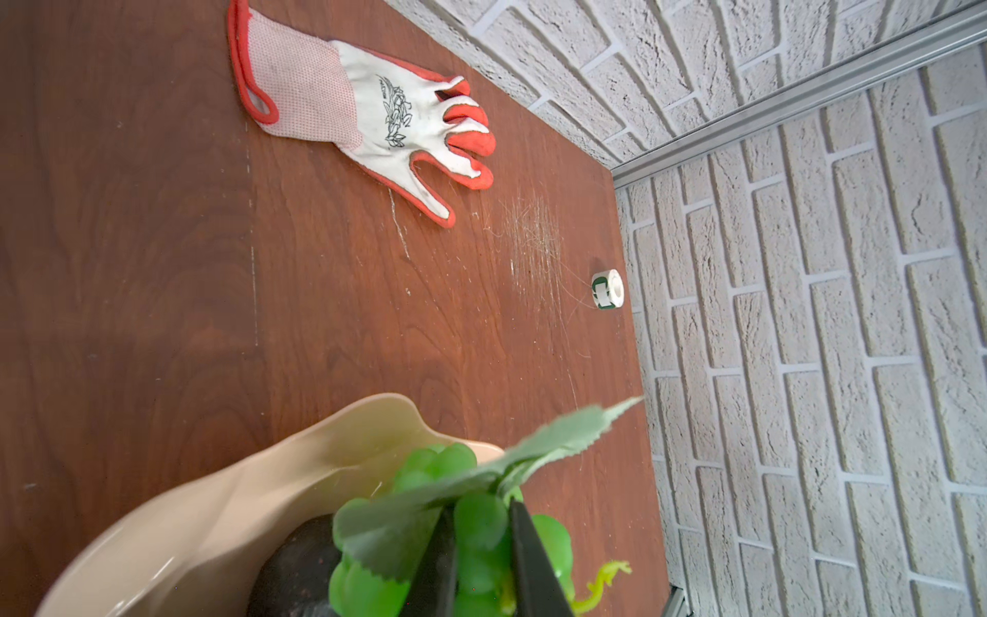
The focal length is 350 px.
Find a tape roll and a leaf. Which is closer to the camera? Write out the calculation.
Tape roll: at (608, 286), depth ≈ 50.2 cm
Leaf: at (378, 545), depth ≈ 8.7 cm
Depths: 8.7 < 50.2
Closer: leaf
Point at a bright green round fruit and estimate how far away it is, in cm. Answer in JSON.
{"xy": [553, 534], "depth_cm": 9.1}
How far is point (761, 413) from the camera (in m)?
0.55
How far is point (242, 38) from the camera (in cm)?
19.7
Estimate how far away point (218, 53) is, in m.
0.20
